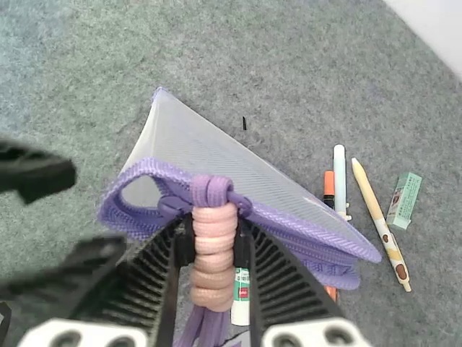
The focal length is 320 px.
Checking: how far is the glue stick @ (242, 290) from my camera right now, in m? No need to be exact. The camera is 0.30 metres from the glue stick @ (242, 290).
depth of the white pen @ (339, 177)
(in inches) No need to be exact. Estimated at 13 inches.
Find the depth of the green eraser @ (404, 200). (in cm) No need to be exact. It's 33 centimetres away.
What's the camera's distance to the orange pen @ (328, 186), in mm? About 332 millimetres.
